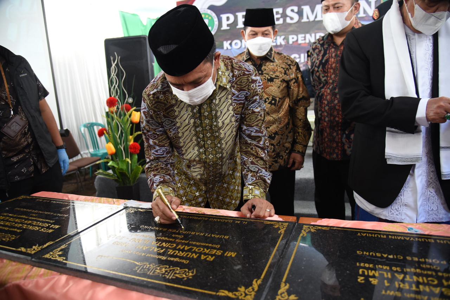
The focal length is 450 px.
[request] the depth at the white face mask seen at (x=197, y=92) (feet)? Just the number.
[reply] 4.7
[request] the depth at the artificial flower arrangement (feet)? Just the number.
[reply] 9.5
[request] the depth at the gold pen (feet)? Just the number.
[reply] 4.7
